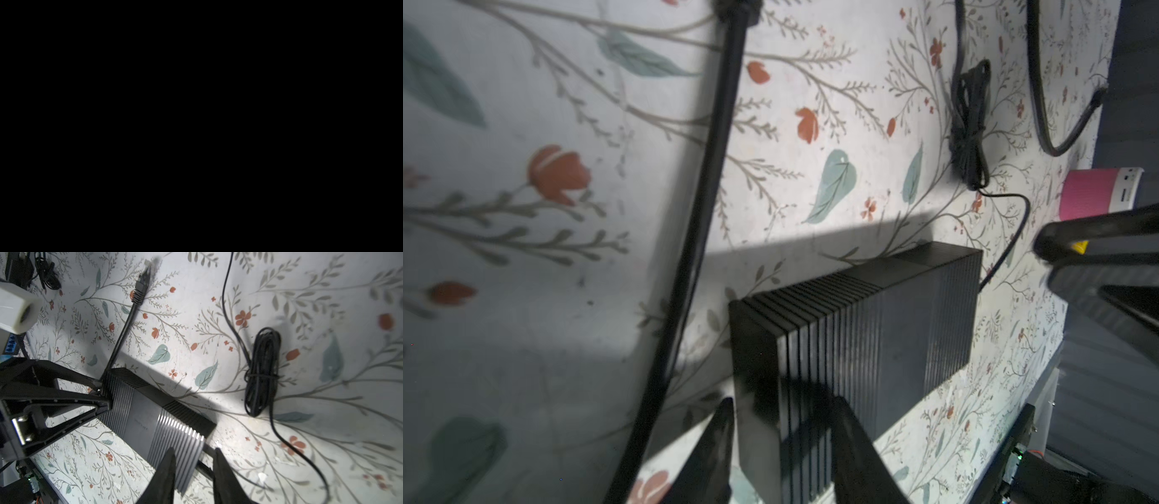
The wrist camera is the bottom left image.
How far does the switch @ (144, 408) sit to either side of the jaws? Round it.
Left 5 cm.
How far does the thin black plug @ (203, 466) sit to either side of the jaws? Round it.
Right 1 cm.
Vertical misalignment, gripper frame, to the thin black plug @ (203, 466): how much and which way? Round it.
Down 6 cm.
how far till the fingertips are even with the switch @ (144, 408)
Round it.
Around 5 cm.
The thin black plug @ (203, 466): still ahead of the fingertips after they advance 2 cm in the direction they face? (yes/no)
Yes.
